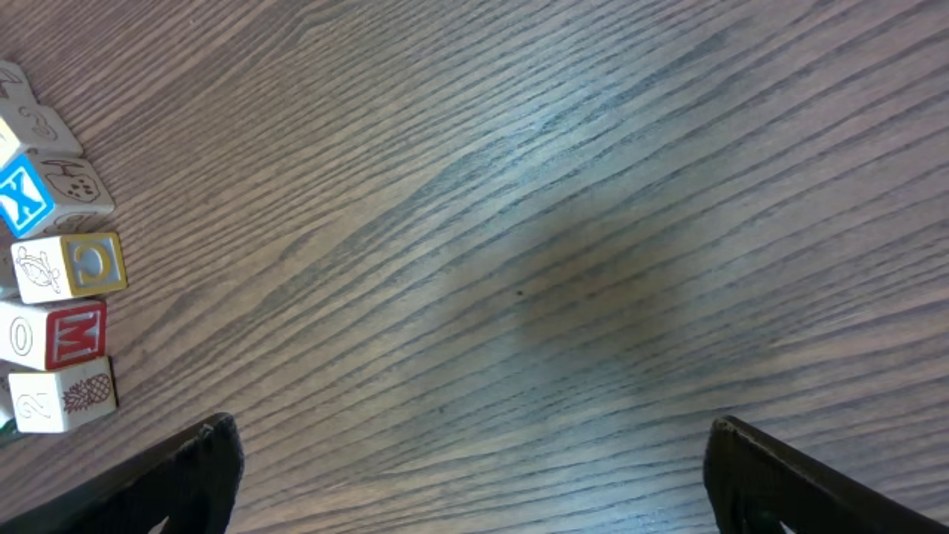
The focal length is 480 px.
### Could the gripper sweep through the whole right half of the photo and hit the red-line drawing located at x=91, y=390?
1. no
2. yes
1. no

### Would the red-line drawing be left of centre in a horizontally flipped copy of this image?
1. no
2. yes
1. no

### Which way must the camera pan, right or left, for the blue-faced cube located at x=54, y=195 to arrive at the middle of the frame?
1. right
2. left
2. left

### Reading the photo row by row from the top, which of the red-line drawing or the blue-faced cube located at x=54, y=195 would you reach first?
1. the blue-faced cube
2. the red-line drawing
1. the blue-faced cube

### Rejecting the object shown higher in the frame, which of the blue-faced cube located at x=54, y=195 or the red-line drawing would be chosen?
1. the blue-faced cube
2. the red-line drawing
2. the red-line drawing

